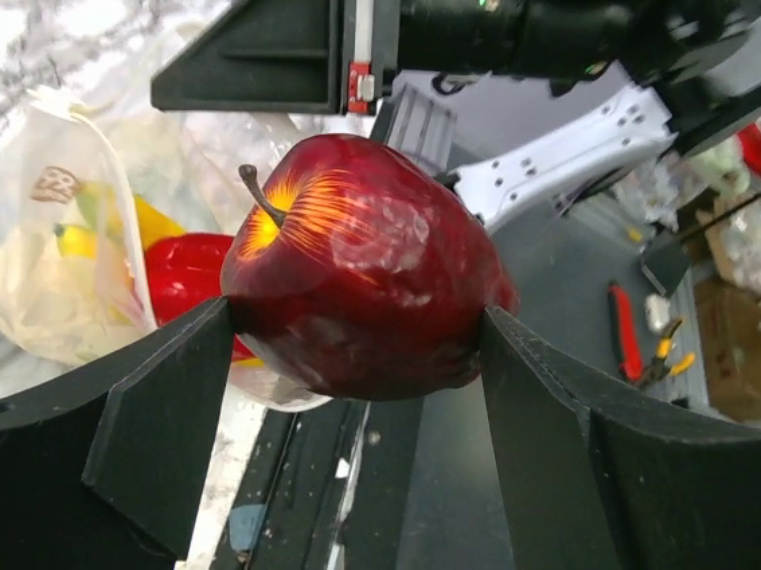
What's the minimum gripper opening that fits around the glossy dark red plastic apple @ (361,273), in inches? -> Around 2.8 in.
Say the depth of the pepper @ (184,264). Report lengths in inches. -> Around 11.0 in.
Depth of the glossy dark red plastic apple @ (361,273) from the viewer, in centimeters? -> Around 12.3 cm.
